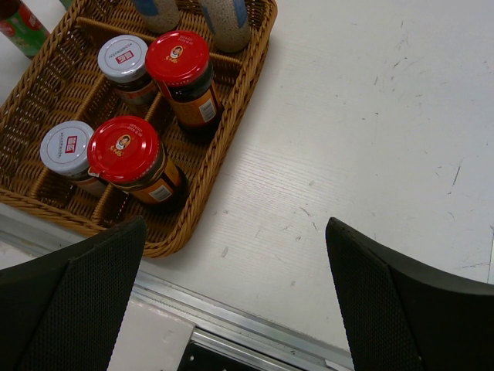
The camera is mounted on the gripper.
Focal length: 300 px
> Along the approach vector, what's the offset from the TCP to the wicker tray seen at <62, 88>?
Around 32.1 cm forward.
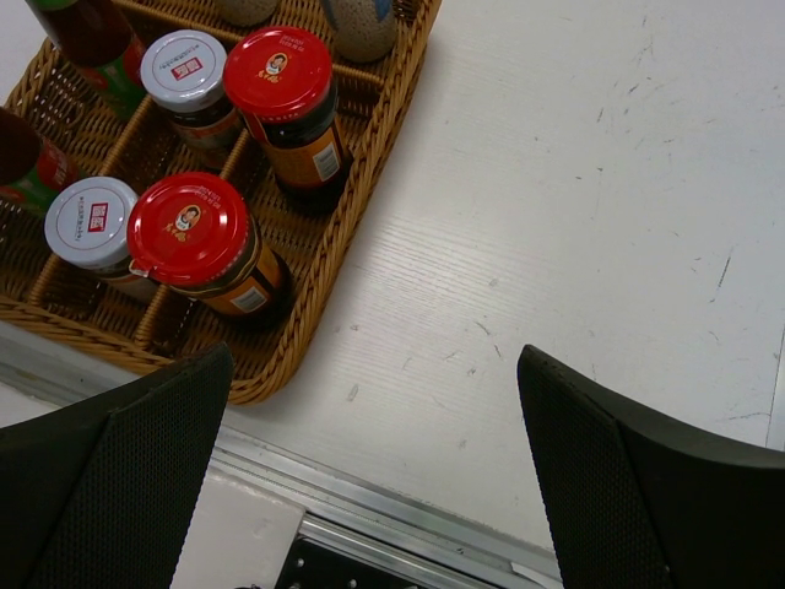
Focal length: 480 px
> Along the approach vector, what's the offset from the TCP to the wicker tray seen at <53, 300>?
Around 13.8 cm forward.
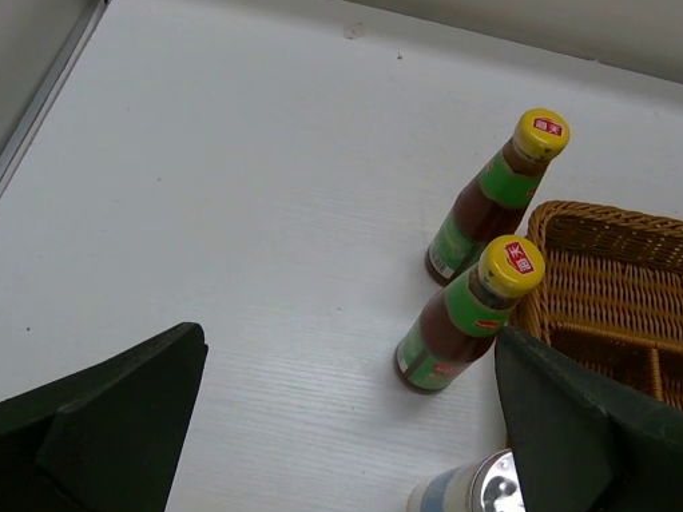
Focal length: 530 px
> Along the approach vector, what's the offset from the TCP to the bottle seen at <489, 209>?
Around 19.8 cm forward.
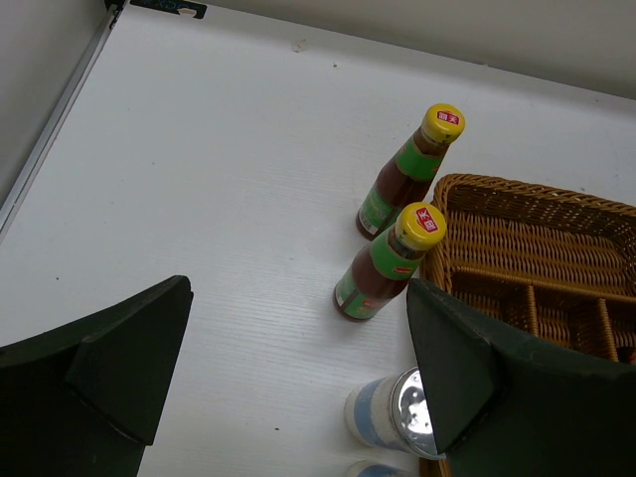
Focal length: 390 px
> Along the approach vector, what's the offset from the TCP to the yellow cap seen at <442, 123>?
Around 18.9 cm forward.
